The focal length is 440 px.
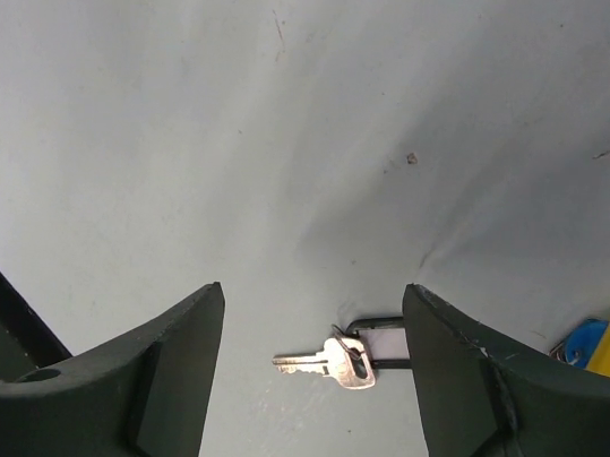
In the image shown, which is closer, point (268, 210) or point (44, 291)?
point (268, 210)

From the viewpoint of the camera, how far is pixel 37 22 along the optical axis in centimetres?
23.5

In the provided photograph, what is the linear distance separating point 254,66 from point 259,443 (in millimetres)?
184

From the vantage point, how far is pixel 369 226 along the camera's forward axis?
6.60 inches

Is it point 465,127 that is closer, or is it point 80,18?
point 465,127

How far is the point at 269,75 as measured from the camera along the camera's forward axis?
0.17 m

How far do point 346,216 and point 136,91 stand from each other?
0.392 feet

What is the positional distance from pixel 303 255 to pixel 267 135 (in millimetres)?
51

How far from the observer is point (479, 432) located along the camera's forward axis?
0.08 meters

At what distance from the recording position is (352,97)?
0.16m

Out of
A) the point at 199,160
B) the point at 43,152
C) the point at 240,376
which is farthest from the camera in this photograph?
the point at 43,152

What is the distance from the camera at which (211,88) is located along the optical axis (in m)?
0.19

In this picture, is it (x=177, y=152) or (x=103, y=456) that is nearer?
(x=103, y=456)

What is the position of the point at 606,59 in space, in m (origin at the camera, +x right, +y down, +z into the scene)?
(0.083, -0.047, 0.120)

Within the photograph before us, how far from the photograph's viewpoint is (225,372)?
0.23m

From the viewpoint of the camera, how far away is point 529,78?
13.1cm

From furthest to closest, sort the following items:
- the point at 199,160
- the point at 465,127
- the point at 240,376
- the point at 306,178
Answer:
the point at 240,376 > the point at 199,160 > the point at 306,178 > the point at 465,127

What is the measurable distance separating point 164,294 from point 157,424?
0.505 feet

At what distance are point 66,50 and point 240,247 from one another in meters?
0.14

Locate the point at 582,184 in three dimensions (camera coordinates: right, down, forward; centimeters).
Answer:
(8.3, -1.3, 13.0)

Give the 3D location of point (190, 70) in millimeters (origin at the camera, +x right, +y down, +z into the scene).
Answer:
(-49, -68, 193)

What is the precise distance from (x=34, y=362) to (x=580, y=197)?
14.34 inches

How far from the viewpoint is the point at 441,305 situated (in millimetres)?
118
